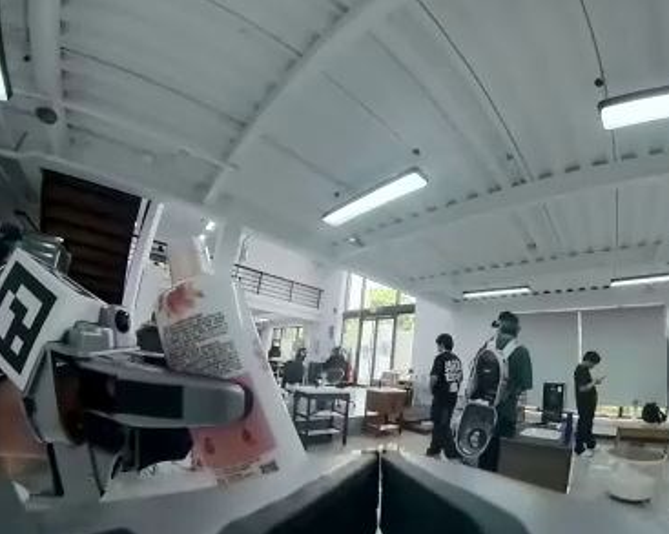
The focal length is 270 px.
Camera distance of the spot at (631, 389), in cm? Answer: The depth is 287 centimeters.
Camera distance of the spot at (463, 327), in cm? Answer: The depth is 528 centimeters.
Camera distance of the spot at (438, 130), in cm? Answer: The depth is 196 centimeters.
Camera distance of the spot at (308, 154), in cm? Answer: The depth is 252 centimeters.
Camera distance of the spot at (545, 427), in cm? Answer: The depth is 162 centimeters.
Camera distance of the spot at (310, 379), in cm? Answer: The depth is 530 centimeters.
